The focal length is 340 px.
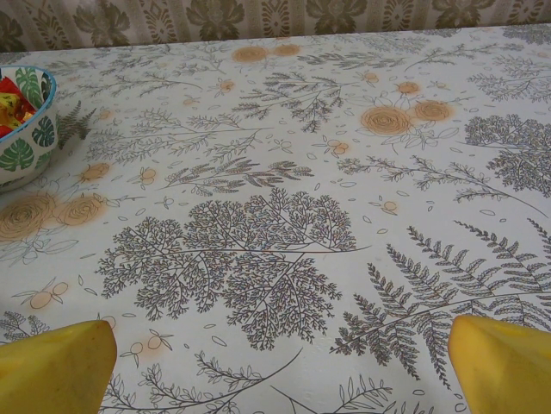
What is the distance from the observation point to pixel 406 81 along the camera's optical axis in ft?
1.03

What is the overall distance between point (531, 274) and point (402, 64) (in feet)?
0.78

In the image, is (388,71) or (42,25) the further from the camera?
(42,25)

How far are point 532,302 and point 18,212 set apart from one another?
325 mm

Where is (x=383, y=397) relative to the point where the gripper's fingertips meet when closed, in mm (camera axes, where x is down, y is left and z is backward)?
(48, -45, -53)

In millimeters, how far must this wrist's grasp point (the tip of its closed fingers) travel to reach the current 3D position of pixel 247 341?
82

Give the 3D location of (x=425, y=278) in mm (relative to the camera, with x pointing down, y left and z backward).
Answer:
(39, -80, -182)

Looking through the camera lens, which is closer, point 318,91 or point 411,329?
point 411,329

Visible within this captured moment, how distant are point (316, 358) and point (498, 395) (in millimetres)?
95

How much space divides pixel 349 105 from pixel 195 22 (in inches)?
9.35

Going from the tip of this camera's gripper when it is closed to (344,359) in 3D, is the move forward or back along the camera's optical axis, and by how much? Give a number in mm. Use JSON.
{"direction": "forward", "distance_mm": 65}

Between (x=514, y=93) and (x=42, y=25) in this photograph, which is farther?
(x=42, y=25)

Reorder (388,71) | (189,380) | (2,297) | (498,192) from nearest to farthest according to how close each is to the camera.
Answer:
(189,380) → (2,297) → (498,192) → (388,71)

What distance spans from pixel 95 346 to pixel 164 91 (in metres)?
0.30

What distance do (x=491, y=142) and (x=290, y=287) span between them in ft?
0.63

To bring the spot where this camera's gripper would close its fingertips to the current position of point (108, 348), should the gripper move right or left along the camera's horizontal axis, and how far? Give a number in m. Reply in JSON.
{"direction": "left", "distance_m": 0.047}

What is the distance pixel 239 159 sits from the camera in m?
0.26

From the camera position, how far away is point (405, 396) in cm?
14.6

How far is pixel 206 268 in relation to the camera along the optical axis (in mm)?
196

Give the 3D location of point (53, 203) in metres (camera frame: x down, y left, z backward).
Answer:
(-0.002, 0.162, -0.240)

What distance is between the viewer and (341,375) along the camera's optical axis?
6.06 inches

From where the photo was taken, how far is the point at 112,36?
1.376ft

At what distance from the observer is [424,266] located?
18.7cm

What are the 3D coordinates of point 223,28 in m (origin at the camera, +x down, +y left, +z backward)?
(-0.218, 0.067, -0.407)

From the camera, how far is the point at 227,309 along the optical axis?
0.18 m

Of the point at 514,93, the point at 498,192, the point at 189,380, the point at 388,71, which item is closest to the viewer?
the point at 189,380

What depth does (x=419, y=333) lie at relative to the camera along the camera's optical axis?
0.16 meters
